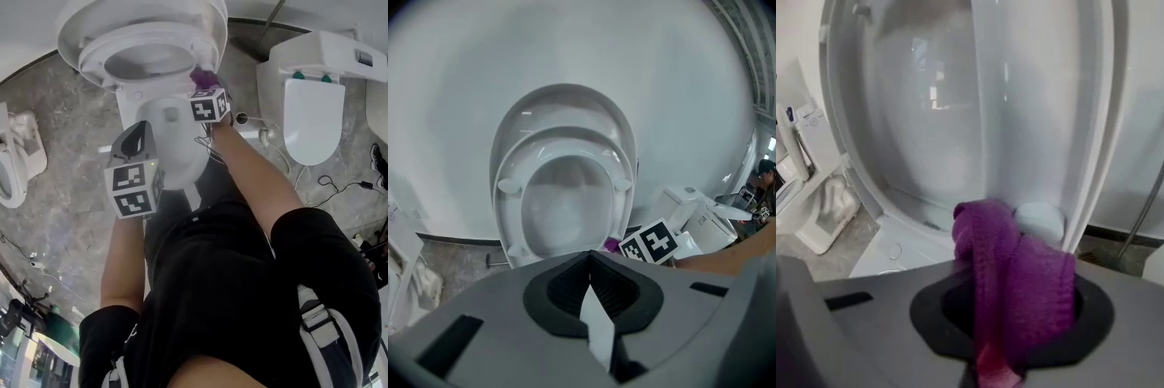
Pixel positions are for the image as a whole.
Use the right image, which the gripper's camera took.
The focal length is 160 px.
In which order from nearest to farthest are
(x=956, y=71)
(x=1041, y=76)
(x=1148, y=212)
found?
(x=1041, y=76), (x=956, y=71), (x=1148, y=212)

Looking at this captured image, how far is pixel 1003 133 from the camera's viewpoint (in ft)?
0.504

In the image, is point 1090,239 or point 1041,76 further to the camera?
point 1090,239

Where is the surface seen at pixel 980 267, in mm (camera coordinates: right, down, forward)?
(4, 39, 81)

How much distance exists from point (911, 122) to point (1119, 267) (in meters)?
0.956

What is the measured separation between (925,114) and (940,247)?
231 mm

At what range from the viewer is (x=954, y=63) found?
0.445 ft

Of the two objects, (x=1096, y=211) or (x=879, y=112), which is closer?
(x=879, y=112)

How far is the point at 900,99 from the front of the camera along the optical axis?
7.98 inches

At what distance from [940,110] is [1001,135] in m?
0.085

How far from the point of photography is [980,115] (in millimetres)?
158

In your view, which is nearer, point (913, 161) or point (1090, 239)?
point (913, 161)

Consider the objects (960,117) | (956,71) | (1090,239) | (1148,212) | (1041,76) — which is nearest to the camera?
(1041,76)

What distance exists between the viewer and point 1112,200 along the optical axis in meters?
0.434

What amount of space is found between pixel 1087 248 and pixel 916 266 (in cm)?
77.4

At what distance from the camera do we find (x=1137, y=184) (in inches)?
13.11

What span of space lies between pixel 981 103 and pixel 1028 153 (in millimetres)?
73

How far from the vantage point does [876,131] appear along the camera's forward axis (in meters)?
0.272

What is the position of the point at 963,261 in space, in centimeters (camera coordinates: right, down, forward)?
(-0.4, 3.9, 9.0)

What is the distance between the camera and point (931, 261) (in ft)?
0.976

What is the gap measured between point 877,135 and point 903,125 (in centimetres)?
8.6

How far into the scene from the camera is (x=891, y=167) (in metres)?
0.320

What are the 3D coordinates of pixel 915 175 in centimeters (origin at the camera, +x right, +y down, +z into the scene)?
(-10.2, -3.3, 29.1)
